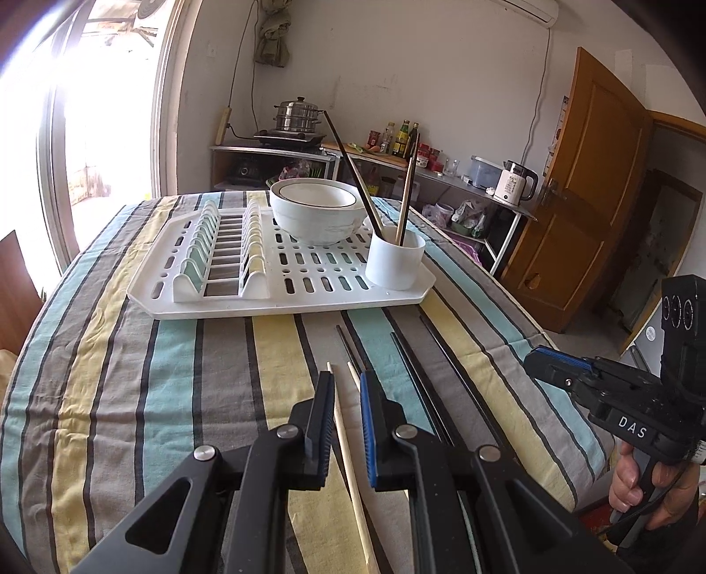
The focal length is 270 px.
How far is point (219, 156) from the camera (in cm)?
127.2
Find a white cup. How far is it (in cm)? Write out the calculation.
Pixel: (393, 266)
Edges: (369, 251), (420, 264)
Apparent size = sqrt((420 - 369)^2 + (264 - 251)^2) = 53 px
Real size: about 6.5 cm
Distance = focal length * real size / apparent size = 270 * 6.5 / 53 = 33.1 cm
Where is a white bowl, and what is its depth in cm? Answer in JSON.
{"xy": [320, 212], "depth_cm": 33.1}
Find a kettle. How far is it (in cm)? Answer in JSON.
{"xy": [513, 178], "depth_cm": 108.0}
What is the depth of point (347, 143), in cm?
136.5
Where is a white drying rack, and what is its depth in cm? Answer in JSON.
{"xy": [214, 262], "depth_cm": 32.5}
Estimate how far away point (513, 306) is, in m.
0.40
